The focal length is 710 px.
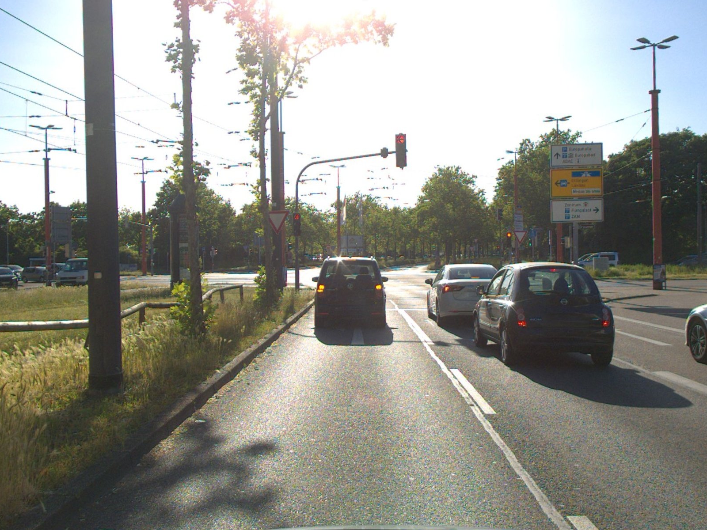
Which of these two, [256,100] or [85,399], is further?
[256,100]

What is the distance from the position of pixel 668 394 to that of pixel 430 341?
5829 millimetres

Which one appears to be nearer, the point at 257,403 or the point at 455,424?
the point at 455,424

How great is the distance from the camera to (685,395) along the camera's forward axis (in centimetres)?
835

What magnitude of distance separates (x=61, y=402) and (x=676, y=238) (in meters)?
76.8

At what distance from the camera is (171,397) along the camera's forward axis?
289 inches

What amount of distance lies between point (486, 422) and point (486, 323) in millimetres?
5991

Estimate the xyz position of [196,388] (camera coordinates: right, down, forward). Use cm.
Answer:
(-172, 129, 786)

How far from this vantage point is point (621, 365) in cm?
1080

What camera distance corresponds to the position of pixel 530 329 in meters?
10.5

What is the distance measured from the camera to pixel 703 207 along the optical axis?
7142 cm

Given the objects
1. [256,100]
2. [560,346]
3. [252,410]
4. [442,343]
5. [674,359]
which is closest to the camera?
[252,410]

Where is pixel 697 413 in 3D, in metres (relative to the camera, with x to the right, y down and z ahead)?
(3.54, 1.46, 7.31)

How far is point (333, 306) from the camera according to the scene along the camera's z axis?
55.0ft

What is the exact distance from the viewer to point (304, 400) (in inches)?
316

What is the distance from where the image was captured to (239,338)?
12183 millimetres

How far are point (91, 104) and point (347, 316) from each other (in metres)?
10.1

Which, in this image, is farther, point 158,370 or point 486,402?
point 158,370

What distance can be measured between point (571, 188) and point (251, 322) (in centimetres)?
2003

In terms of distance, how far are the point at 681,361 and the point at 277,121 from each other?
609 inches

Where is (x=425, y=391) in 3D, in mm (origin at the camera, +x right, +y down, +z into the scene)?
(865, 1449, 8531)

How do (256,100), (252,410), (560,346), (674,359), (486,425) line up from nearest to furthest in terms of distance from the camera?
(486,425)
(252,410)
(560,346)
(674,359)
(256,100)

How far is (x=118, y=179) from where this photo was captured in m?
7.49
